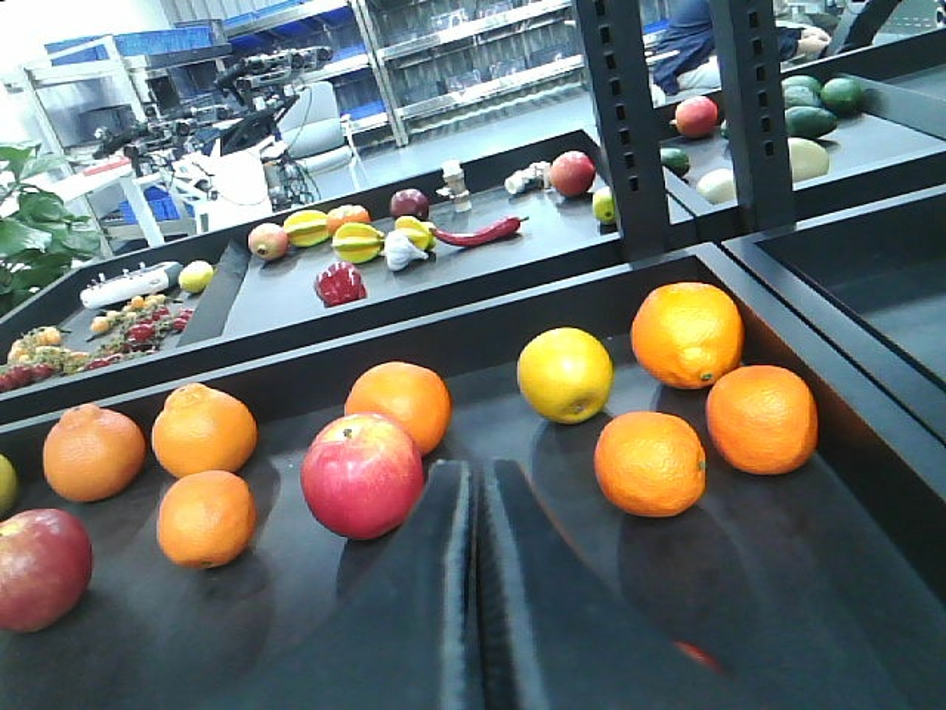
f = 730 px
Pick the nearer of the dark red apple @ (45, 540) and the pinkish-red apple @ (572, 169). The dark red apple
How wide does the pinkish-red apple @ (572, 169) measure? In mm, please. 75 mm
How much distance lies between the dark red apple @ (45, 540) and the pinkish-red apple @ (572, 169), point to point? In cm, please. 96.6 cm
